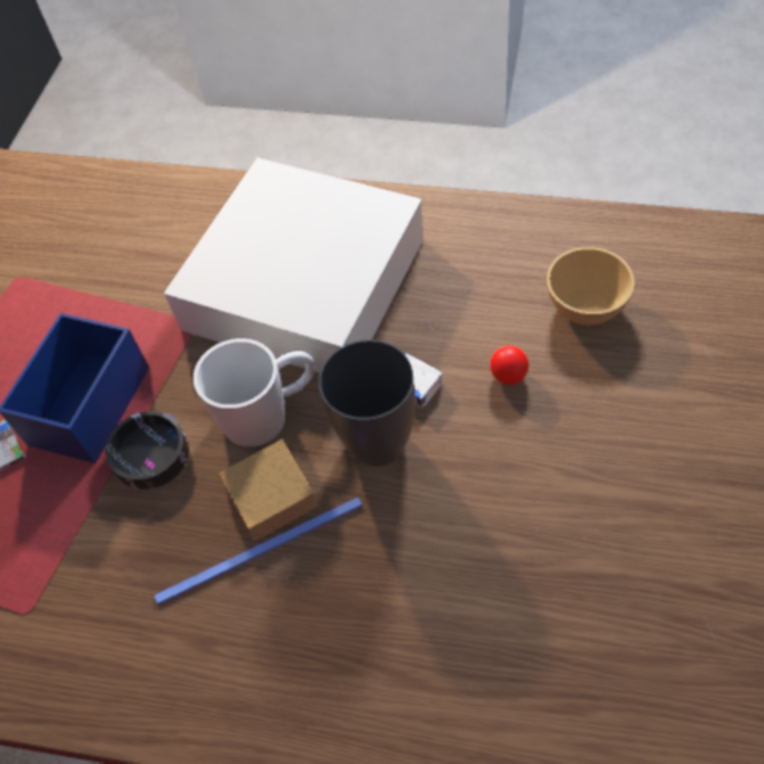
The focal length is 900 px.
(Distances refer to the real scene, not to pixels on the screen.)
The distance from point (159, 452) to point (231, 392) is 9.9 centimeters.
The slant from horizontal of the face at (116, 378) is 90°.
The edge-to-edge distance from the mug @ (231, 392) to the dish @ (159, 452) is 3.6 centimeters.
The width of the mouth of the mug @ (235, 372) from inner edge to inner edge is 7.8 centimeters.
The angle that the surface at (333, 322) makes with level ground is 0°.
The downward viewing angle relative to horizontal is 56°.
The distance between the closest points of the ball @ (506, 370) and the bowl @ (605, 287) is 6.6 centimeters.
